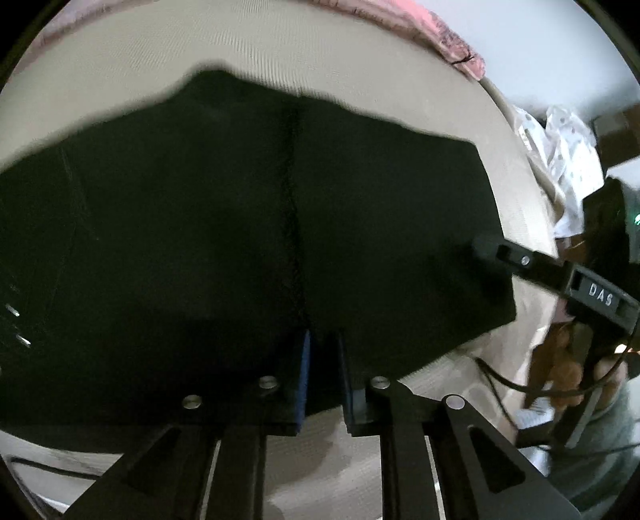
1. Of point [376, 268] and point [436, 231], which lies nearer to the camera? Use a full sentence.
From the camera's viewpoint, the closer of point [376, 268] and point [436, 231] is point [376, 268].
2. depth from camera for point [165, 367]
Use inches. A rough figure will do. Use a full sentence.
The range from the camera to point [165, 367] is 4 inches.
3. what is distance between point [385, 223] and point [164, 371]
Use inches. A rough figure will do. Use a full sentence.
The estimated distance from point [164, 371] to point [385, 223] is 7 inches.
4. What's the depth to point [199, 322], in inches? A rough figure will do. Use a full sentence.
The scene depth at point [199, 322] is 5 inches.
